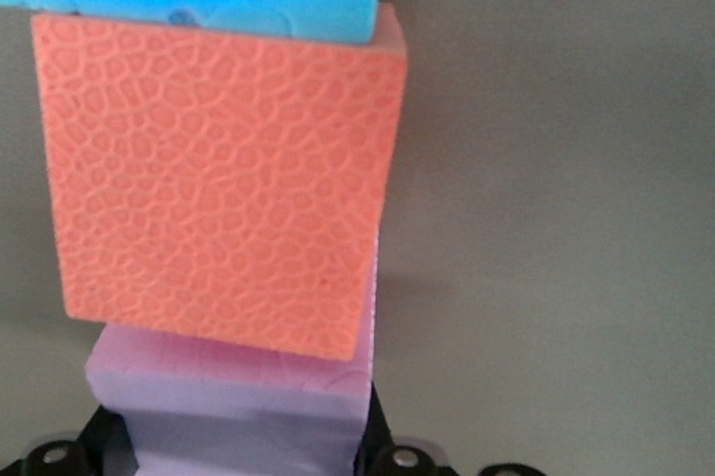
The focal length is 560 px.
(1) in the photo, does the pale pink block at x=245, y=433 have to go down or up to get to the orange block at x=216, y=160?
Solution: up
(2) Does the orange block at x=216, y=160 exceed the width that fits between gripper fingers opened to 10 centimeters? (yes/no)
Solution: No.
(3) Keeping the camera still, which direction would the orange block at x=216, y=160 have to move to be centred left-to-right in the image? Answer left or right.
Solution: right
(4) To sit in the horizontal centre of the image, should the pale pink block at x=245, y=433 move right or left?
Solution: right
